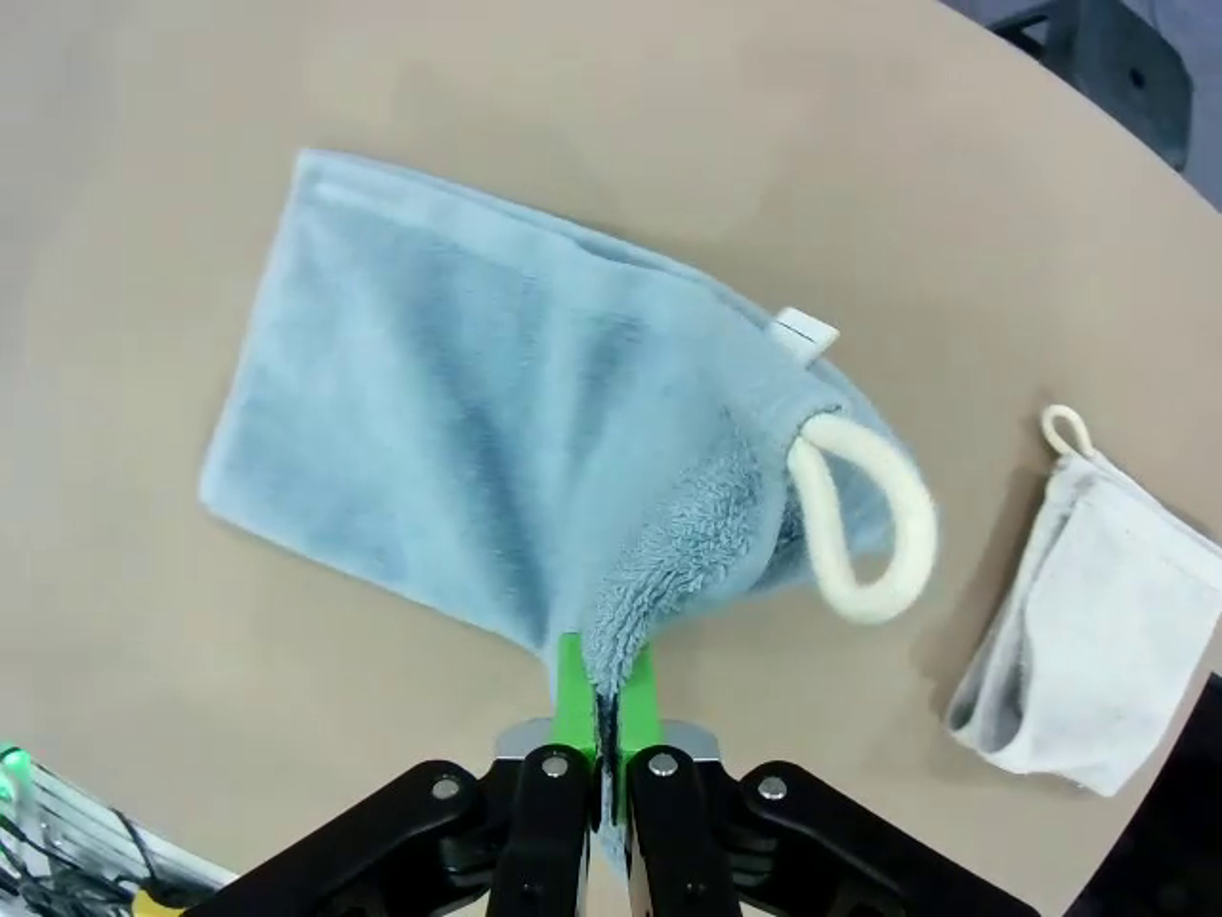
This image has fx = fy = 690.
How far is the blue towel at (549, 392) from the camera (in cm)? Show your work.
Physical size ≈ 17.8 cm
Endpoints: (449, 613), (618, 242)
Apparent size = √((618 − 449)² + (613 − 242)²) = 408 px
Depth = focal length × physical size ÷ apparent size = 690 × 17.8 ÷ 408 = 30.1 cm
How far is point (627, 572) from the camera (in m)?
0.134
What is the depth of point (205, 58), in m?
0.248
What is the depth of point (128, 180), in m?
0.257
